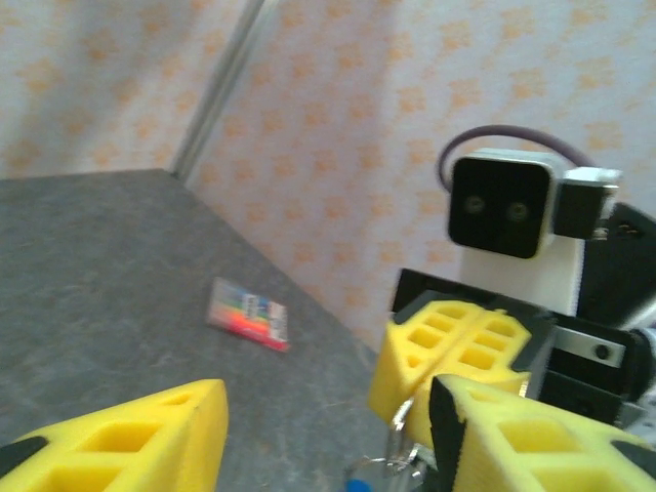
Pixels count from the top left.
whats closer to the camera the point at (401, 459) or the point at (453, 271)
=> The point at (401, 459).
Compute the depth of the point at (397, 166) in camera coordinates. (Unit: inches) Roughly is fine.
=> 30 inches.
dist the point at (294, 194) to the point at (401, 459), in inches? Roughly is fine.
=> 29 inches.
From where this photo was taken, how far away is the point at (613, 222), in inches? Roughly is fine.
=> 9 inches.
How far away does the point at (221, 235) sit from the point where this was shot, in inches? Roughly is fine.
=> 32 inches.
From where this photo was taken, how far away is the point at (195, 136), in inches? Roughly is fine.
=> 34 inches.
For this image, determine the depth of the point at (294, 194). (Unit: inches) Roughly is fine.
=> 33 inches.
